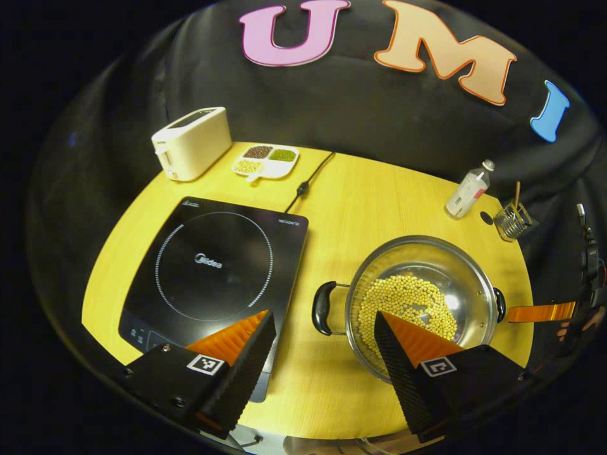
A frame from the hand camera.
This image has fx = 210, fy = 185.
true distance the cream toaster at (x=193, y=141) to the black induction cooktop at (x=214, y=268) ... 34.2 cm
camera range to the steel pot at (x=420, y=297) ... 27.3 cm
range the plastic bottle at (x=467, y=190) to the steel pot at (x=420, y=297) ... 29.0 cm
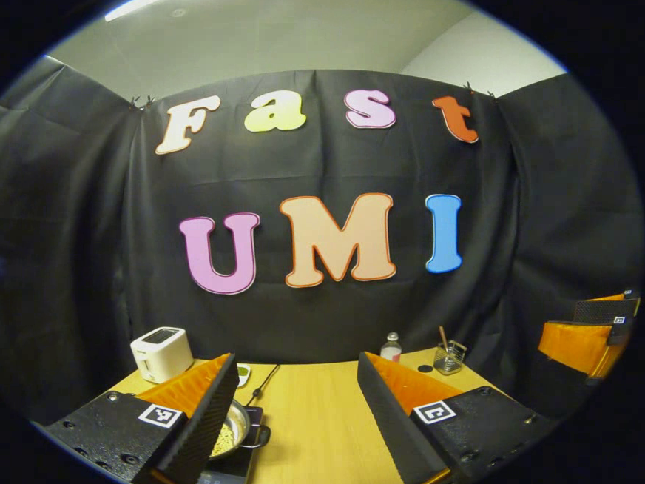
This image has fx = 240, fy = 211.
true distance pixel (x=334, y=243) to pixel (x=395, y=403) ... 57.3 cm
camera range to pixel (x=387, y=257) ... 66.5 cm
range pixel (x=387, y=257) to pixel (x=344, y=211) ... 19.5 cm
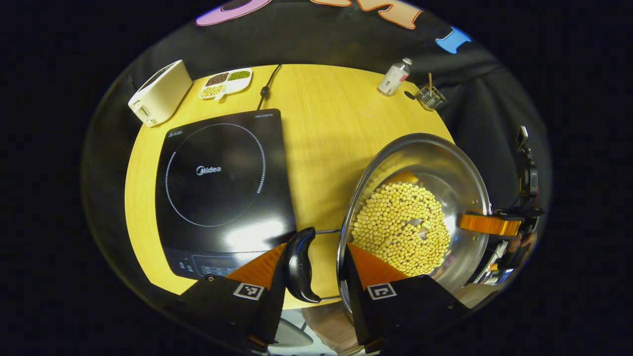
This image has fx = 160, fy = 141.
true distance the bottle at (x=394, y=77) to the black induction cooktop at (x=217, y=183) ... 53.6 cm
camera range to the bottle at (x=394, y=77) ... 32.9 cm
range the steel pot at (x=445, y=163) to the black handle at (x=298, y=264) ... 24.5 cm
